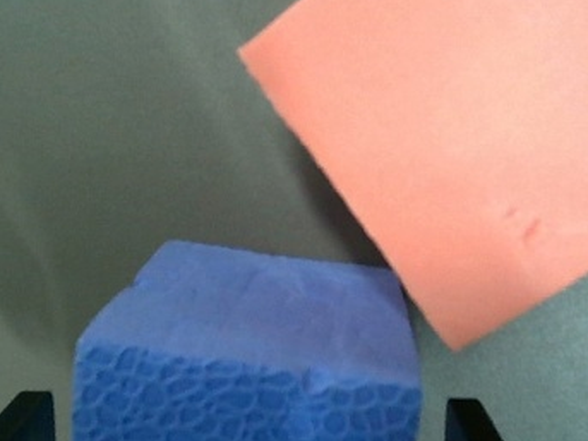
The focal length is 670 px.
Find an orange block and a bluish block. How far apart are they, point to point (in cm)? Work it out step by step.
Orange block: at (534, 74), depth ≈ 9.6 cm
Bluish block: at (247, 392), depth ≈ 11.0 cm
Gap in the image plane ≈ 6.6 cm
Depth gap = 11.0 - 9.6 = 1.4 cm
Total distance = √(gap in the image plane² + depth gap²) = √(6.6² + 1.4²) = 6.7 cm
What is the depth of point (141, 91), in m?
0.162
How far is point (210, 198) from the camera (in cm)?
16.5
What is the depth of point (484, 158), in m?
0.099
